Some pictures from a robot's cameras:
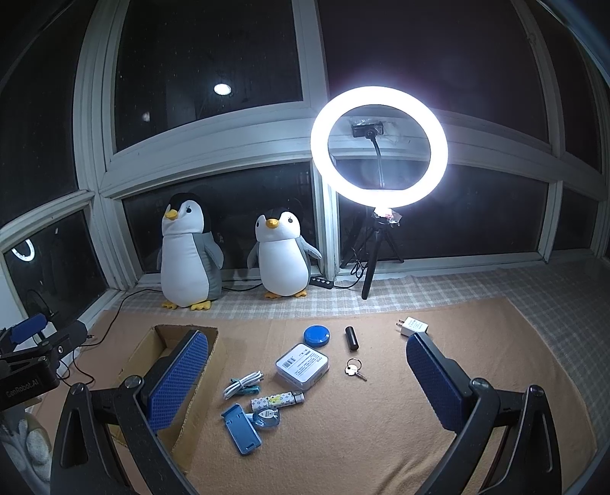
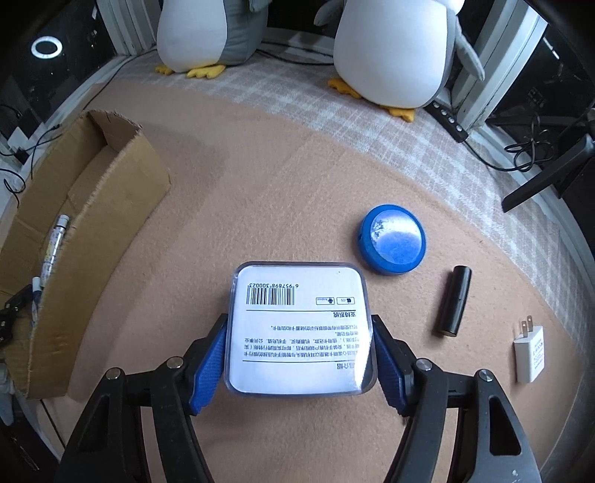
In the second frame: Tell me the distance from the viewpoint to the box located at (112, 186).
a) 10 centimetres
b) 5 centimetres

a) 10 centimetres

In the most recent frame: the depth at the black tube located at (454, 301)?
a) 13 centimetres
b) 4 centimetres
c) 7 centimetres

a) 13 centimetres

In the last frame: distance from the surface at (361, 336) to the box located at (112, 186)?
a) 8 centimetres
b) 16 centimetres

b) 16 centimetres

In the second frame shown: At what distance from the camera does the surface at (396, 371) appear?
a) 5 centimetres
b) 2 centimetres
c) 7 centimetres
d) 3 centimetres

c) 7 centimetres

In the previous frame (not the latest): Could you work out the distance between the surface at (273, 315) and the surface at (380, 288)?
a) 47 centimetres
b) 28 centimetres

b) 28 centimetres

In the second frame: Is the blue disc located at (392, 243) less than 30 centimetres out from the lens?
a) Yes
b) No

a) Yes

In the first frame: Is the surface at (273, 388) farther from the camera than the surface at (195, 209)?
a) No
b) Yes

a) No

